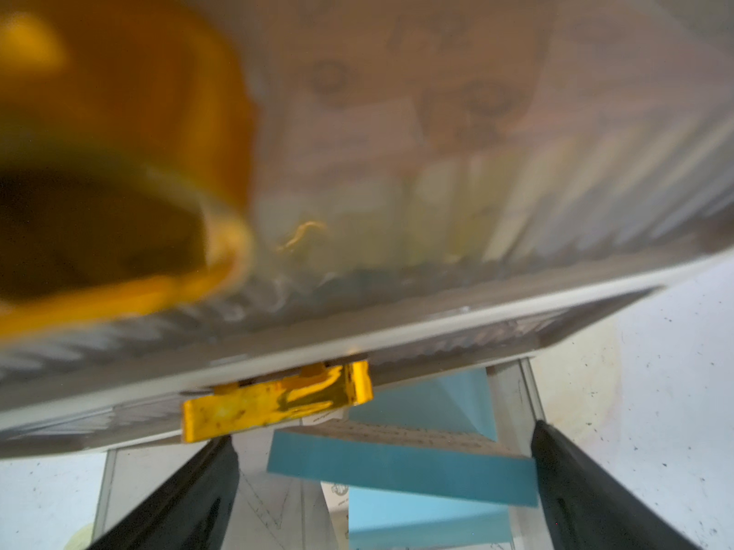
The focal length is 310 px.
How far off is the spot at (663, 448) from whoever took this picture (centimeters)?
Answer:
17.9
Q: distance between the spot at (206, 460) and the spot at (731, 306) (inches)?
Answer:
12.8
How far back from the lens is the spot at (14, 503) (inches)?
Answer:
8.0
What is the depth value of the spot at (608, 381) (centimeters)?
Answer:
19.5
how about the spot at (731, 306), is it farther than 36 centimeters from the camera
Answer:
no
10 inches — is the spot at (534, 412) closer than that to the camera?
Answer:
yes
